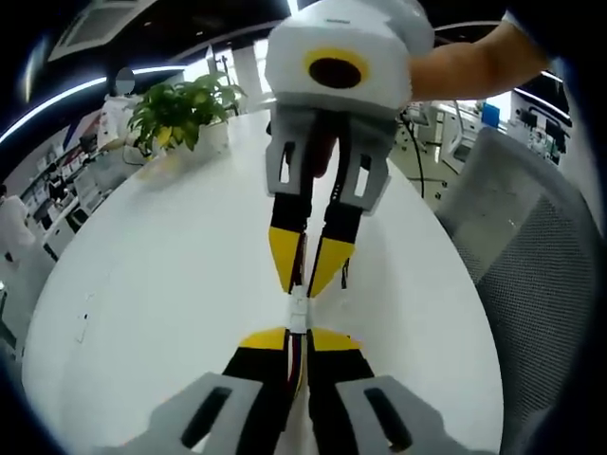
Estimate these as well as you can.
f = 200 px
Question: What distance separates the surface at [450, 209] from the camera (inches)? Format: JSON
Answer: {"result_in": 9.4}

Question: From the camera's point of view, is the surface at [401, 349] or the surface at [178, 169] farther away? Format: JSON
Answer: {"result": "surface at [178, 169]"}

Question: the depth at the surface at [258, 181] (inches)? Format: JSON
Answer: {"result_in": 15.6}

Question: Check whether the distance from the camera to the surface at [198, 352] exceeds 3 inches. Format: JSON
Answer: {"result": true}

